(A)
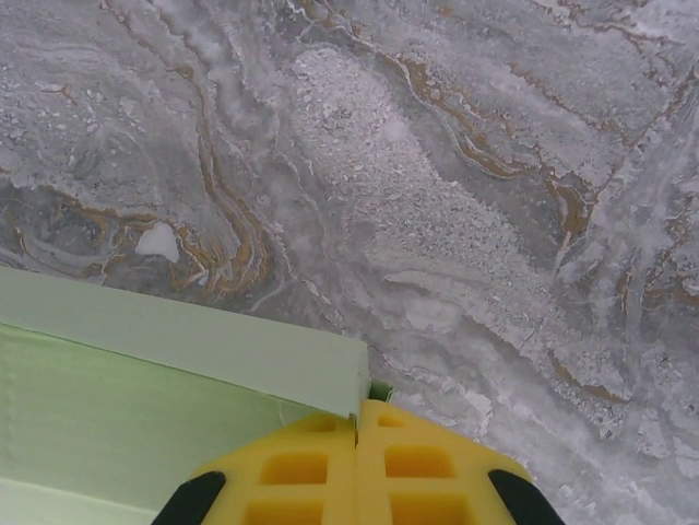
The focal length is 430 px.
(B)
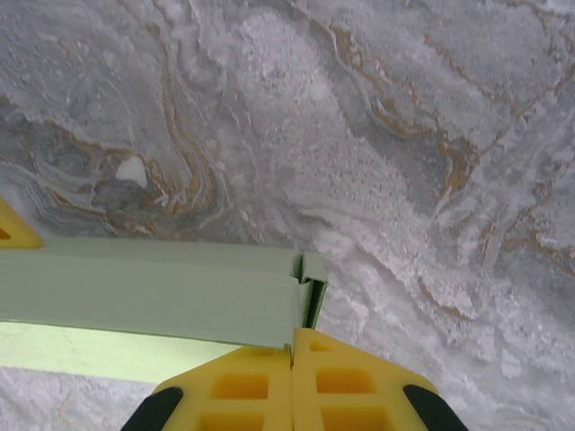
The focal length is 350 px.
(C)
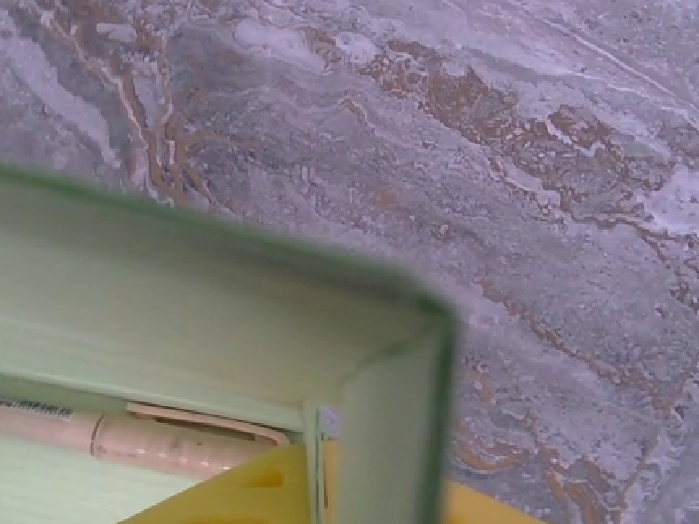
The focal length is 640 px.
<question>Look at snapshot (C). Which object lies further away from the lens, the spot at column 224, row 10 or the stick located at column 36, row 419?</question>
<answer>The spot at column 224, row 10</answer>
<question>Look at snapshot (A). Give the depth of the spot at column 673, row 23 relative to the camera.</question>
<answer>Approx. 22.2cm</answer>
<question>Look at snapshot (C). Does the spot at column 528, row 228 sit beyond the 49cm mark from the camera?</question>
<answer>Nope</answer>
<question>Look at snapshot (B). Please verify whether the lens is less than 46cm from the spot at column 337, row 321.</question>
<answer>Yep</answer>
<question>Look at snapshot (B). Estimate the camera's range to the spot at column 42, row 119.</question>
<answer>Approx. 22.8cm</answer>
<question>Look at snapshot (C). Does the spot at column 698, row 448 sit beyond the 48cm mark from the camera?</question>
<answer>Nope</answer>
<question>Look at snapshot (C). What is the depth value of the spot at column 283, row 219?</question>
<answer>Approx. 22.4cm</answer>
